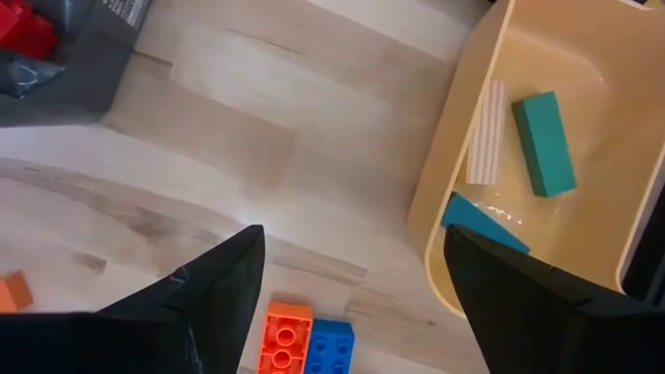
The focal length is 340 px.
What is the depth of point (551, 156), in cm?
23.8
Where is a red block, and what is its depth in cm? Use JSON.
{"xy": [287, 330], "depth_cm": 23.4}
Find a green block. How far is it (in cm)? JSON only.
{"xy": [536, 114], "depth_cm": 23.5}
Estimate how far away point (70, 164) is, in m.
0.229
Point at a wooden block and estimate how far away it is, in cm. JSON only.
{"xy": [483, 152], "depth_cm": 23.5}
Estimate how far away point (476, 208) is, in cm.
23.7
